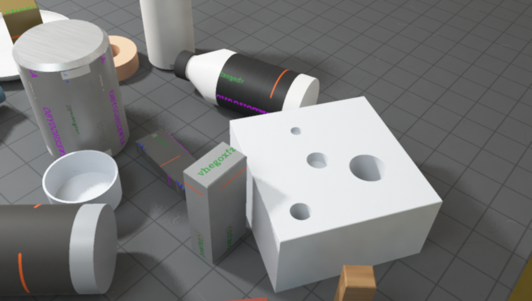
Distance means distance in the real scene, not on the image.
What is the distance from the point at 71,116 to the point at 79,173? 5.8 cm
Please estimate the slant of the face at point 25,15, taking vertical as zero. 0 deg
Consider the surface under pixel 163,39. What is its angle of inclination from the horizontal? 90 deg
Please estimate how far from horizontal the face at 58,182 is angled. 87 deg
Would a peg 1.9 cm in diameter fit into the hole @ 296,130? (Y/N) N
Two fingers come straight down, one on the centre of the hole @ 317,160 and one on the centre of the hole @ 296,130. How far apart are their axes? 3.6 cm
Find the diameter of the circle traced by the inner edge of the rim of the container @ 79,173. 5.5 cm
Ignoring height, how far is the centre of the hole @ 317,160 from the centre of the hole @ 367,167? 3.7 cm
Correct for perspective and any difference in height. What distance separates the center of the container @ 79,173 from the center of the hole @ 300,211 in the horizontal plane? 18.3 cm
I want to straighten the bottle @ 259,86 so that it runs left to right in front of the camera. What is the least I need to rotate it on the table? 27 deg
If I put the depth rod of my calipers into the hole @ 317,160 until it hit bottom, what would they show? 1.0 cm
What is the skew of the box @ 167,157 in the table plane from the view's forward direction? 44 deg
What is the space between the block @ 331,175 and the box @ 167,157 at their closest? 1.9 cm
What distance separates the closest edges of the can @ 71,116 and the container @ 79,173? 0.5 cm
